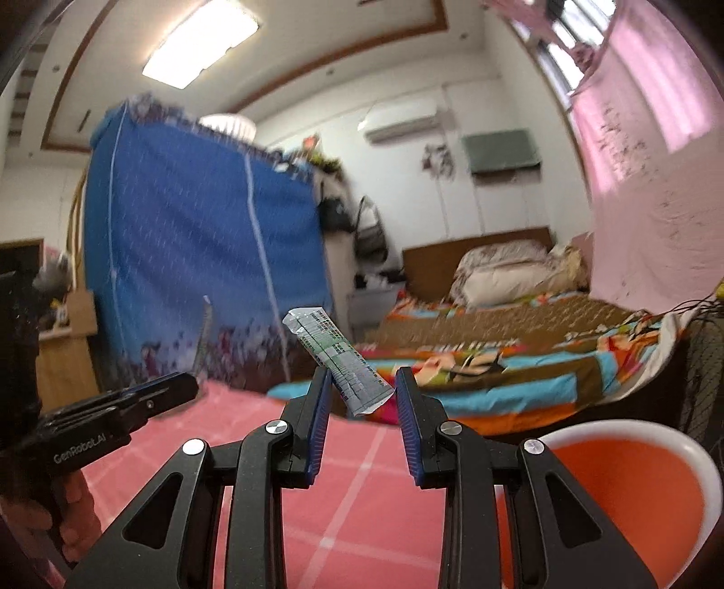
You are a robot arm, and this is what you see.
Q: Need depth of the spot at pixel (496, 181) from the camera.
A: 2.211 metres
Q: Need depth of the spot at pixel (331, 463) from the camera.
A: 0.258 metres
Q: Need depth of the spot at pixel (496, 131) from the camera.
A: 2.115 metres
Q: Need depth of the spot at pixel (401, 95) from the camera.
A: 2.397 metres
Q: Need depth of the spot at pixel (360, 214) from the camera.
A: 2.701 metres
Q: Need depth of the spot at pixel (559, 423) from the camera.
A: 0.421 metres
